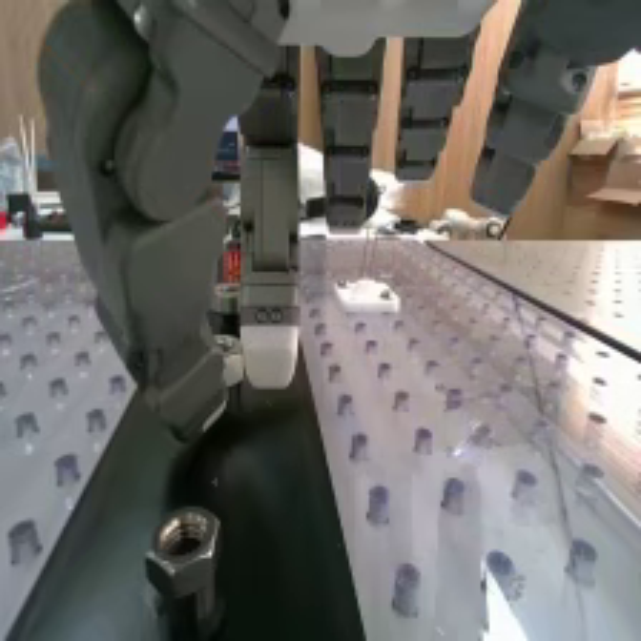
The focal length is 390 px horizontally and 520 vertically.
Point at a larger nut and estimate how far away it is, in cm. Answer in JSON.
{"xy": [181, 562], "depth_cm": 7.0}
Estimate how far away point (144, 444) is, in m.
0.122
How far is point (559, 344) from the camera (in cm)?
22.2
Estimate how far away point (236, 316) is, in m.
0.200
